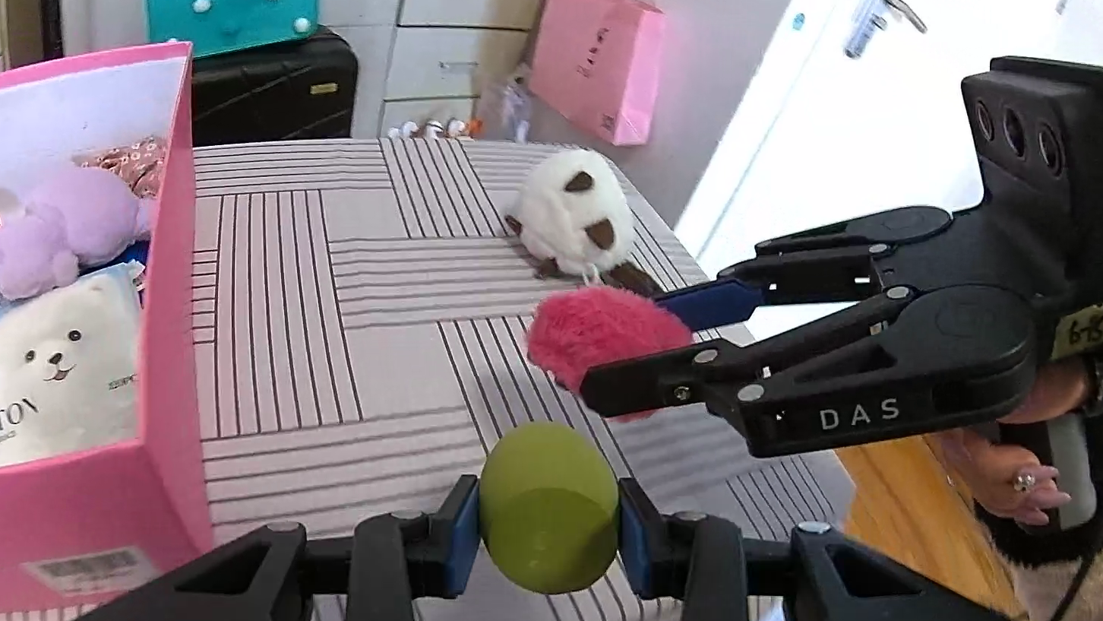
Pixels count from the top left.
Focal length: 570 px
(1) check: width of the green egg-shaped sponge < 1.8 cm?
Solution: No
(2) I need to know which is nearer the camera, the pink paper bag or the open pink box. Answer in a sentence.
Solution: Weighing the pink paper bag against the open pink box for camera distance, the nearer is the open pink box.
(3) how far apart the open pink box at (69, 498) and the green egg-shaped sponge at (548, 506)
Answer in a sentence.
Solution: As the crow flies, the open pink box to the green egg-shaped sponge is 13 cm.
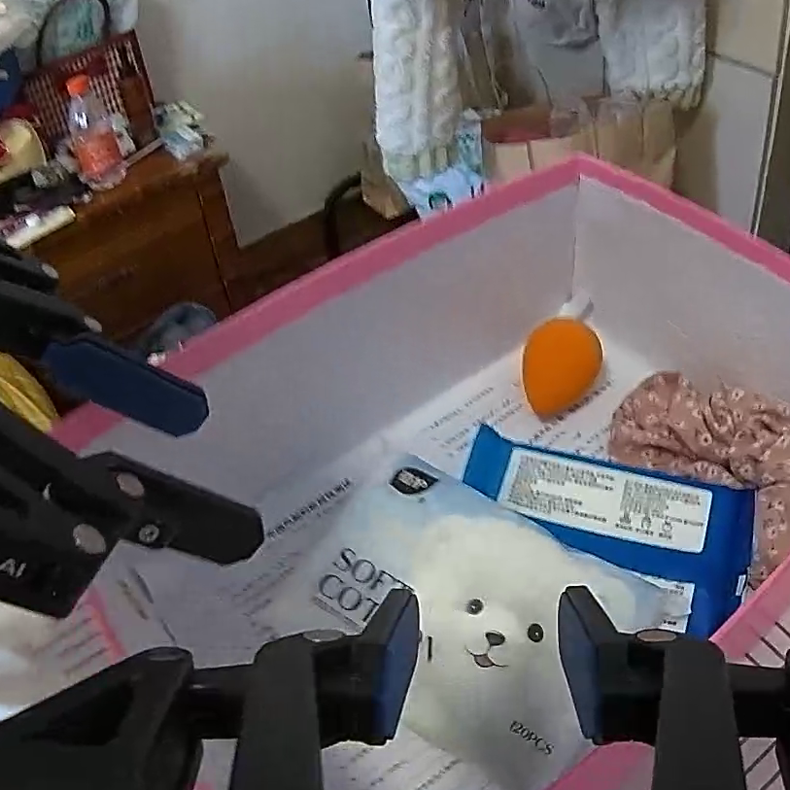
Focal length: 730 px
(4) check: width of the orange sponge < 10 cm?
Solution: Yes
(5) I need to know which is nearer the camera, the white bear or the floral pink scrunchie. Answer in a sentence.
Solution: Weighing the white bear against the floral pink scrunchie for camera distance, the nearer is the white bear.
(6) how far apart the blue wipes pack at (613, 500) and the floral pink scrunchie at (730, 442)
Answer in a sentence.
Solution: As the crow flies, the blue wipes pack to the floral pink scrunchie is 6 cm.
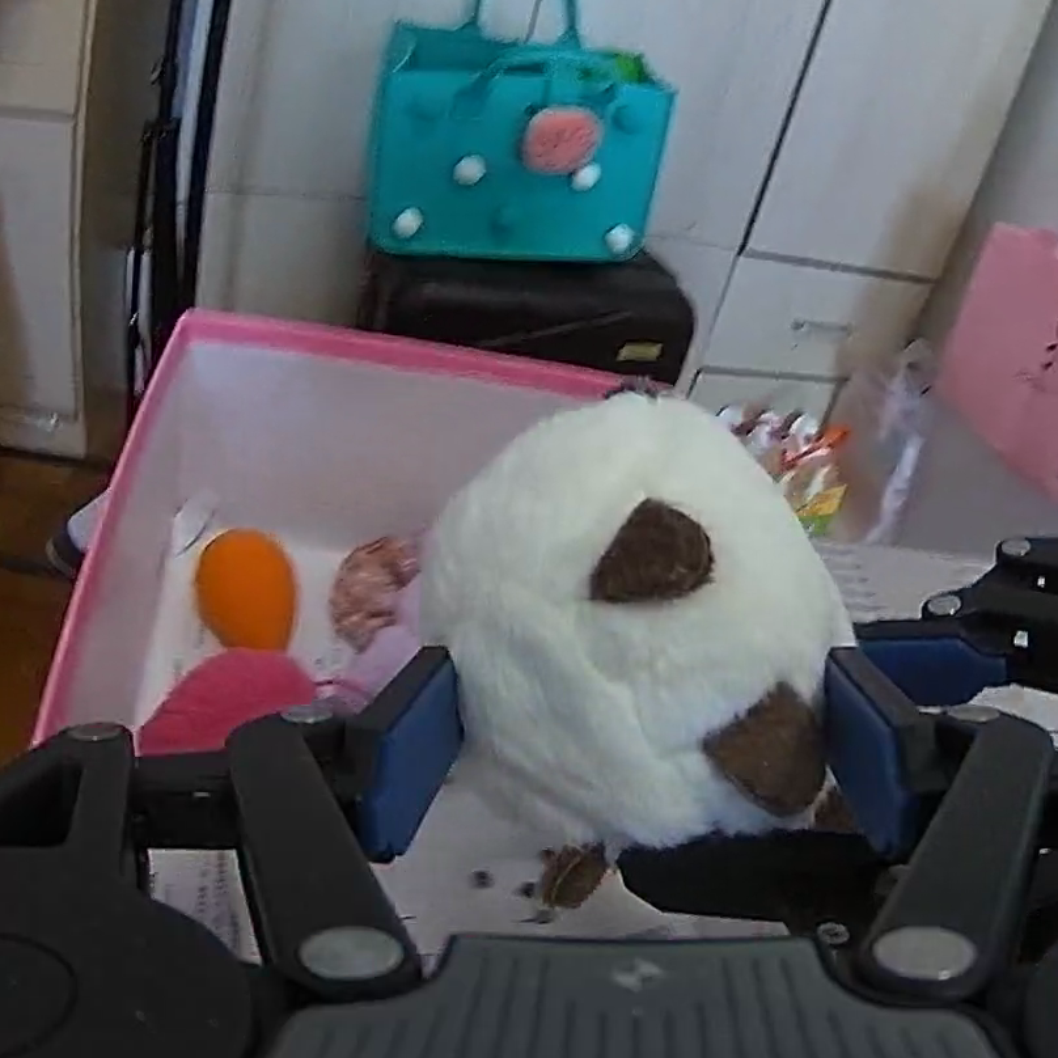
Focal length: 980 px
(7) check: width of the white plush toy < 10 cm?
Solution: Yes
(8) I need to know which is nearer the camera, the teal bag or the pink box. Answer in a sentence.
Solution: Weighing the teal bag against the pink box for camera distance, the nearer is the pink box.
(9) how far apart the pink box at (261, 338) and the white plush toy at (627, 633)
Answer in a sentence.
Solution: As the crow flies, the pink box to the white plush toy is 26 cm.
